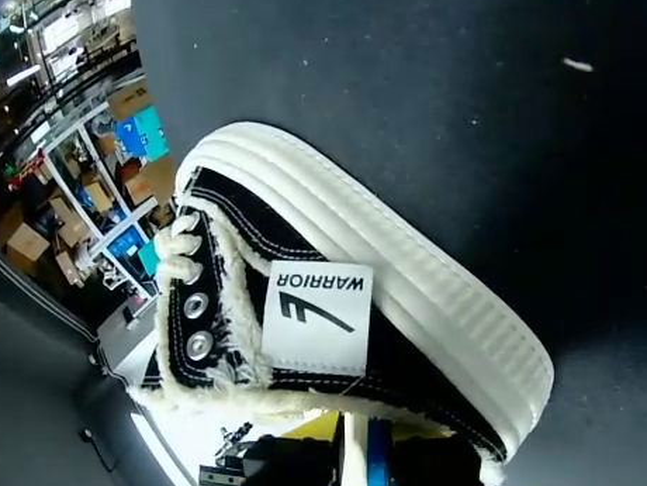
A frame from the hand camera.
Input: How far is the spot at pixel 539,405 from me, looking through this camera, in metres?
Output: approximately 0.070 metres
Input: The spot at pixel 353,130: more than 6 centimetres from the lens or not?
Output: yes
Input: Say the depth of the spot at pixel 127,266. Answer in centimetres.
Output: approximately 296.0 centimetres
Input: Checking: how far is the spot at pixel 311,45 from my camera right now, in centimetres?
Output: approximately 9.2 centimetres
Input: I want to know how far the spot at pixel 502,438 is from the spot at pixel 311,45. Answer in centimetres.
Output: approximately 15.2 centimetres
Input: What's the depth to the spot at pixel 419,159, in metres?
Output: approximately 0.088 metres
